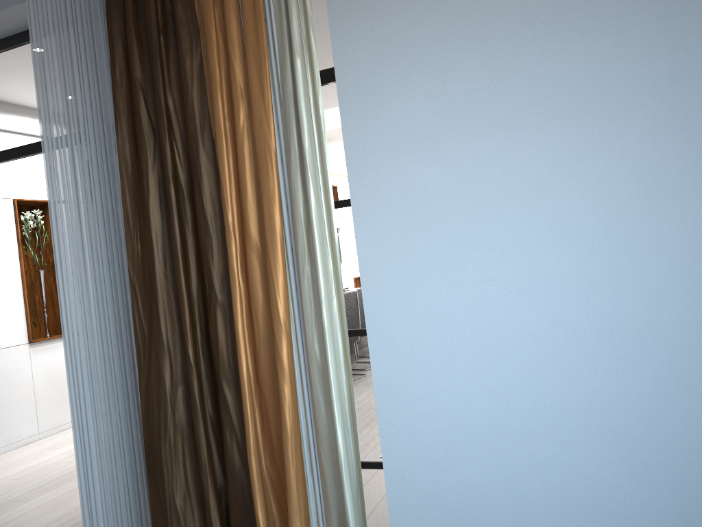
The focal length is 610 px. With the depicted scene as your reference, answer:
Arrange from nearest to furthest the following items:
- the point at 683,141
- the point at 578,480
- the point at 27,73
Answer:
the point at 683,141 → the point at 578,480 → the point at 27,73

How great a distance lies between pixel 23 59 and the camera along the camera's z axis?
3.02 metres

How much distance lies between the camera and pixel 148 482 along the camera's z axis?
7.32 ft

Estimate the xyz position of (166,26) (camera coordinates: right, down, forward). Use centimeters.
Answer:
(-71, -84, 232)

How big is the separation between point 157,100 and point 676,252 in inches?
72.2

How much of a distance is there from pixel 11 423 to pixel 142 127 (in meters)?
4.69

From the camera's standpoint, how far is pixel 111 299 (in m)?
2.52

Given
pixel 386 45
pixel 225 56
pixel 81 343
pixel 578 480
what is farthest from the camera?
pixel 81 343

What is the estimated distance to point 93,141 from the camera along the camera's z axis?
2.53 meters

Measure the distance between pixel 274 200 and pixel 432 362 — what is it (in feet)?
2.57

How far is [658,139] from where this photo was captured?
1.80 meters

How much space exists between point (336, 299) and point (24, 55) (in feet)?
6.99

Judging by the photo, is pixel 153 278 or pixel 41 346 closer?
pixel 153 278

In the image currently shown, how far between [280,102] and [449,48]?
2.05 ft

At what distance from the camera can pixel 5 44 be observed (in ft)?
9.99

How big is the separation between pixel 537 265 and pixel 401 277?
1.49 feet

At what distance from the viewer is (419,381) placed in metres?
2.09

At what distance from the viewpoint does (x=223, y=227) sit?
2264 millimetres

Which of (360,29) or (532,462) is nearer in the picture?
(532,462)

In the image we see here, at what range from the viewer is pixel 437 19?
203 cm

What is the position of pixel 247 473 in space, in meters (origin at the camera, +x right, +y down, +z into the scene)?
(-0.38, 0.82, 2.22)

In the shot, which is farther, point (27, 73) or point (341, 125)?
point (27, 73)

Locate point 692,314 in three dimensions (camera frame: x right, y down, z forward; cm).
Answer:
(100, 20, 177)
